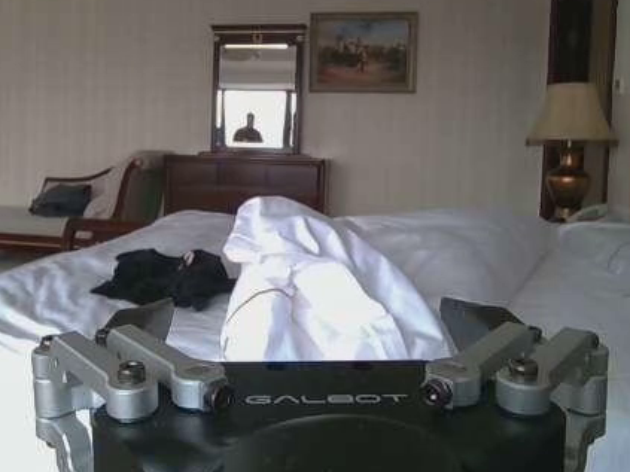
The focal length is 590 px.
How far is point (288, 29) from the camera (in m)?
4.46
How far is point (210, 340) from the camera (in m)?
1.02
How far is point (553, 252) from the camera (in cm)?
218.9
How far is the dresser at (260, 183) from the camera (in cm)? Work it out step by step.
Real size ≈ 115.7 cm
Edges: (166, 183), (326, 183)
Size in pixels = 326 − 166 = 160 px
Distance from the camera = focal length × real size / size in pixels = 590 × 115.7 / 160 = 426.6 cm
